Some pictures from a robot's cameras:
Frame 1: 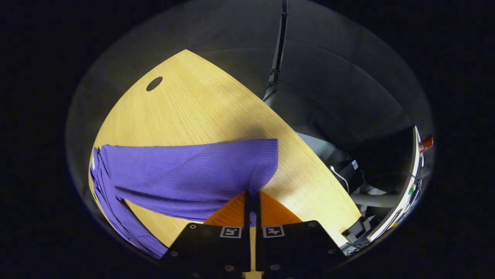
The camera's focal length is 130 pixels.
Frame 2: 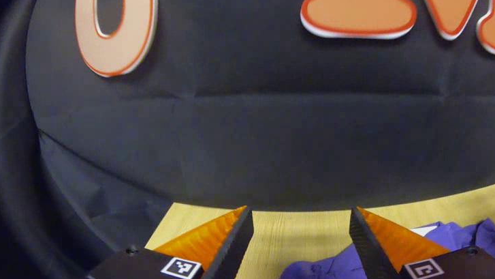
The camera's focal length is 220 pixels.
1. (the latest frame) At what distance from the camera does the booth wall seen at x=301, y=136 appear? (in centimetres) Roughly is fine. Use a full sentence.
The camera depth at the booth wall seen at x=301, y=136 is 29 cm.
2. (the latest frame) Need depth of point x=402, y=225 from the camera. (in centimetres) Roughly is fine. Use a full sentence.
The picture puts point x=402, y=225 at a depth of 34 cm.
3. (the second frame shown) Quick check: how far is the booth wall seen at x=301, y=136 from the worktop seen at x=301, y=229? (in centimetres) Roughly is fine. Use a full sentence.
The booth wall seen at x=301, y=136 and the worktop seen at x=301, y=229 sit about 25 cm from each other.
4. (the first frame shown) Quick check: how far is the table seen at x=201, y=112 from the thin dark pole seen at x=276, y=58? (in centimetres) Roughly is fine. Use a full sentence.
As the crow flies, the table seen at x=201, y=112 to the thin dark pole seen at x=276, y=58 is 55 cm.
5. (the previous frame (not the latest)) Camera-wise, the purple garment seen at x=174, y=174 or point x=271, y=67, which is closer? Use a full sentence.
Out of the purple garment seen at x=174, y=174 and point x=271, y=67, closest to the camera is the purple garment seen at x=174, y=174.
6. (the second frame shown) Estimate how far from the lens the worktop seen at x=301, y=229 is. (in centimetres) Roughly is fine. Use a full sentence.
The worktop seen at x=301, y=229 appears at a camera distance of 41 cm.
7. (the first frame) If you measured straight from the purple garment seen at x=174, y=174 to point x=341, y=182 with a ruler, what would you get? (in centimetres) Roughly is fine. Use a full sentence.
In the real scene, the purple garment seen at x=174, y=174 and point x=341, y=182 are separated by 61 cm, point to point.
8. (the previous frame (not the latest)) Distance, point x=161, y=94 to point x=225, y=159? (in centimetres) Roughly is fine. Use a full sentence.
A string stretched from point x=161, y=94 to point x=225, y=159 would measure 21 cm.
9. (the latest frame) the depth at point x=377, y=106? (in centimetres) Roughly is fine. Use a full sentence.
The camera is separated from point x=377, y=106 by 22 cm.
